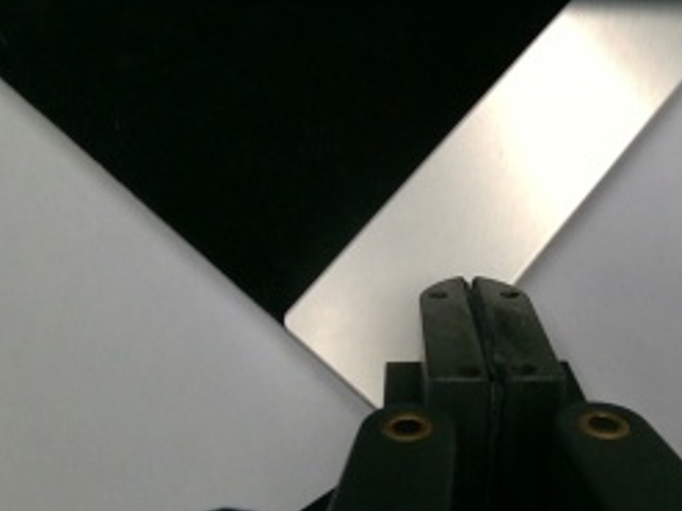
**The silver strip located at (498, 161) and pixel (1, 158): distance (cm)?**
Measured point to point, the silver strip located at (498, 161) and pixel (1, 158) are 10.6 cm apart.

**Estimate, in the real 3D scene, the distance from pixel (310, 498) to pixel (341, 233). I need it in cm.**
The real-world distance between pixel (310, 498) and pixel (341, 233) is approximately 5.2 cm.

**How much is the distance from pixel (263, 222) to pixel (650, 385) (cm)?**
Between pixel (263, 222) and pixel (650, 385), the distance is 8.3 cm.

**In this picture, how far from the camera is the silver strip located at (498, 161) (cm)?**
From the viewpoint of this photo, the silver strip located at (498, 161) is 12.4 cm away.

